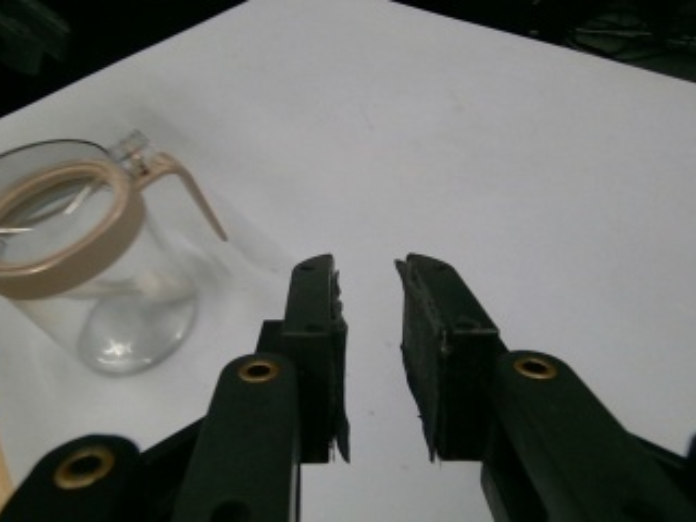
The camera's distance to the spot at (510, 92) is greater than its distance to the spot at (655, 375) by 165 millimeters.
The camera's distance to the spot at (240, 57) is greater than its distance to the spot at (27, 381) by 226 millimeters.
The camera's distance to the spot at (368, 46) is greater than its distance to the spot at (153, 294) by 231 millimeters.
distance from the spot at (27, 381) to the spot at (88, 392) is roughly 43 millimeters
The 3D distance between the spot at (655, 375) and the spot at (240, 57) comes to 456 millimeters.
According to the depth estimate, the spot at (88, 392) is 256 millimeters from the camera.
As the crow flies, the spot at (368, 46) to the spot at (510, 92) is 158 millimeters.
